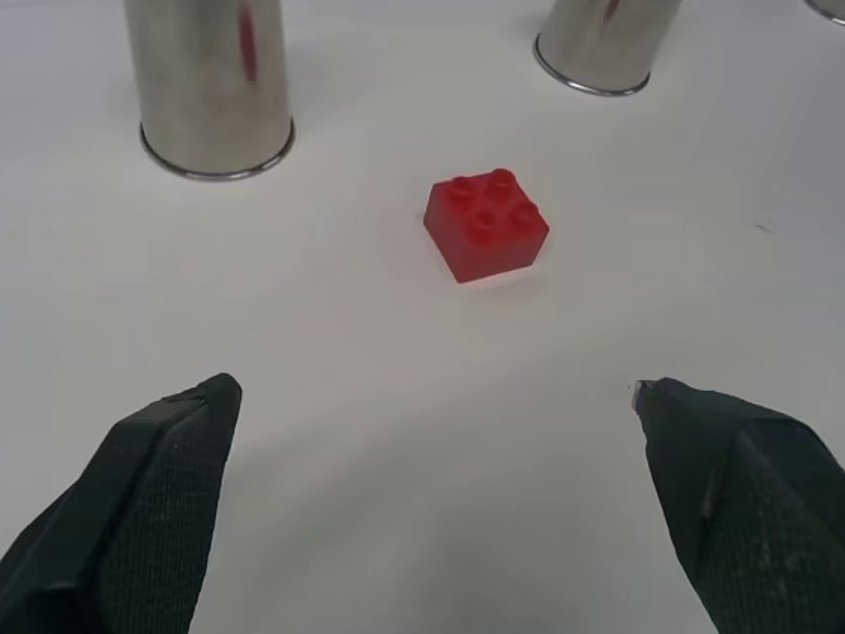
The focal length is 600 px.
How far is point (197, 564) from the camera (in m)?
0.082
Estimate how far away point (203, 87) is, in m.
0.199
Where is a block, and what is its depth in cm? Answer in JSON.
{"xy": [488, 223], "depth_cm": 20.1}
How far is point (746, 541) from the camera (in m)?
0.069
